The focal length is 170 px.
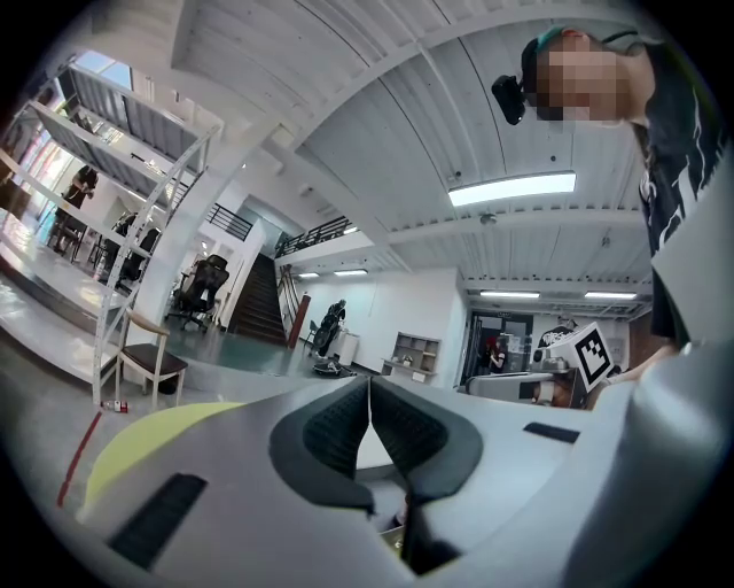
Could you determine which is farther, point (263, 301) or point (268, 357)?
point (263, 301)

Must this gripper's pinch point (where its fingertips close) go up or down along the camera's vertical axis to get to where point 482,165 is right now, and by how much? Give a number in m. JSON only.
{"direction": "up", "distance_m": 1.376}

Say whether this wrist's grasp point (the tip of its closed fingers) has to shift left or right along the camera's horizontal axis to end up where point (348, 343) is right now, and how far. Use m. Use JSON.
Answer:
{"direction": "left", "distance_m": 0.449}

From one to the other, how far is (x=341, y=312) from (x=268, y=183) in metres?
6.45

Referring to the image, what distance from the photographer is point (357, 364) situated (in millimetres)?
3798

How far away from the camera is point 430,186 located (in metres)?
1.87

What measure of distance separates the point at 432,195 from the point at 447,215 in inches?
15.99

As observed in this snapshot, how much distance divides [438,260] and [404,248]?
758mm

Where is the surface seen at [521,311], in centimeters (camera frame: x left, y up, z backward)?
(-418.8, -50.2, -382.3)

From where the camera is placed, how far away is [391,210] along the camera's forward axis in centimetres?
247.1

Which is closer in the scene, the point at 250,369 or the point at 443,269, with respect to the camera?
the point at 250,369

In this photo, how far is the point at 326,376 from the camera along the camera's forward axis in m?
2.34

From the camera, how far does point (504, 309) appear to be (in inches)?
166.21

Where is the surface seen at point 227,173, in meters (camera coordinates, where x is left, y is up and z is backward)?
(1.285, 1.098, -1.144)

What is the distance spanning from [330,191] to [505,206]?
7.473ft

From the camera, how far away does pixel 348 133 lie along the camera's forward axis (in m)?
1.46

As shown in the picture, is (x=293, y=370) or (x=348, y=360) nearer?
(x=293, y=370)

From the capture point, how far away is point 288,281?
5028 mm

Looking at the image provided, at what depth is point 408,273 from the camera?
12.902 ft

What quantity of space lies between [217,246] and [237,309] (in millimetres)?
3970

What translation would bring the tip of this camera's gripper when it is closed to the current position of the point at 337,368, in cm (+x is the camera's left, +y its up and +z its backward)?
(47.3, -110.3, -243.4)

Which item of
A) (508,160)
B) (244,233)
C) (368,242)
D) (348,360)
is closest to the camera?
(508,160)

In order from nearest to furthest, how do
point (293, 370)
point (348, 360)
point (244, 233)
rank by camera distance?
point (293, 370) < point (348, 360) < point (244, 233)

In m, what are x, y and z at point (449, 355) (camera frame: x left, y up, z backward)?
(-1.591, -1.217, -3.118)

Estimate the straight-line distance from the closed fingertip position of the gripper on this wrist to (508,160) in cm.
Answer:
222.4

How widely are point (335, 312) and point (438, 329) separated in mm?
2209

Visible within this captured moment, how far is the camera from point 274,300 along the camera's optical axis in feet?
14.59
